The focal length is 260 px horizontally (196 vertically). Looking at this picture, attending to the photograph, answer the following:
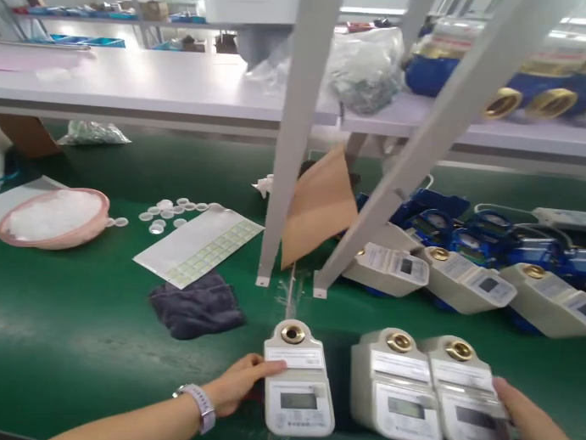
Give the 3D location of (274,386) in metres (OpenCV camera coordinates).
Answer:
(-0.027, 0.300, 0.352)

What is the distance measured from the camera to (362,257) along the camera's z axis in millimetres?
568

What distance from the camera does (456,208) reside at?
2.699 ft

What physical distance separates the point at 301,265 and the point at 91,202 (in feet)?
1.873

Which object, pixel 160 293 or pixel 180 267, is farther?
pixel 180 267

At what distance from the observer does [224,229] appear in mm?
703

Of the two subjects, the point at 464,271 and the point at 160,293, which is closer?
the point at 160,293

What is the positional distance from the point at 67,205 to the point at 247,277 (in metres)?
0.514

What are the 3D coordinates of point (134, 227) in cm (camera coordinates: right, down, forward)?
(-47.3, 3.0, 71.9)

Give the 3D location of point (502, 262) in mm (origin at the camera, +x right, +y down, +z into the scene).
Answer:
(464, 128, 684)

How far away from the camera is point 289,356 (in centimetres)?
38.1

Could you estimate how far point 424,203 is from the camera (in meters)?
0.832

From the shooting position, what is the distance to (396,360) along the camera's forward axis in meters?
0.420

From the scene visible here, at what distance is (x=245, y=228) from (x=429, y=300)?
48.1cm

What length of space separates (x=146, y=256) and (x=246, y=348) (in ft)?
1.176

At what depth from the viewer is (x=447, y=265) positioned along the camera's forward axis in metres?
0.593

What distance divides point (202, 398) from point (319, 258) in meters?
0.429

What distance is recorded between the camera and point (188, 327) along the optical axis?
1.570ft

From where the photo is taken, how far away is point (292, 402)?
0.344 metres

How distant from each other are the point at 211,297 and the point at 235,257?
0.146 metres
